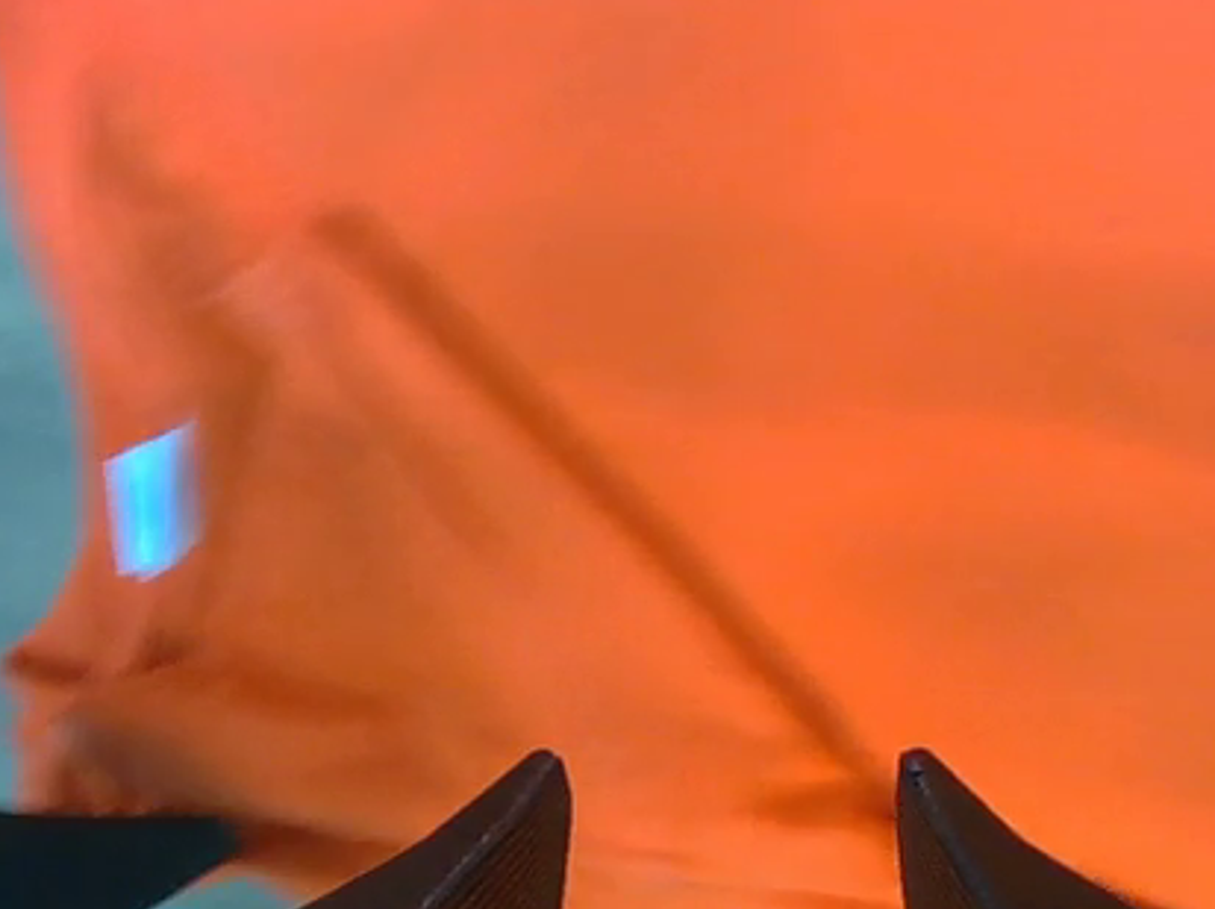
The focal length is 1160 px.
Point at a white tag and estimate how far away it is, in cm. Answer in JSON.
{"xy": [148, 478], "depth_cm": 24.9}
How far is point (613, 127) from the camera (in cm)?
19.9
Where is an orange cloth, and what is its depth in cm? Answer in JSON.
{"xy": [1107, 360], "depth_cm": 19.2}
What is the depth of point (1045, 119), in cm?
17.9
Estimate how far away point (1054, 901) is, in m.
0.093
